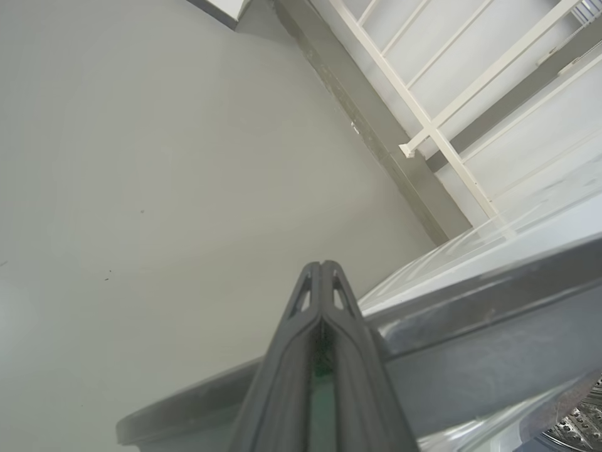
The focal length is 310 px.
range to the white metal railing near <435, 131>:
44.9 inches.
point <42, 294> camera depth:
21.4 inches.
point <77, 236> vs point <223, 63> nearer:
Point <77, 236>.
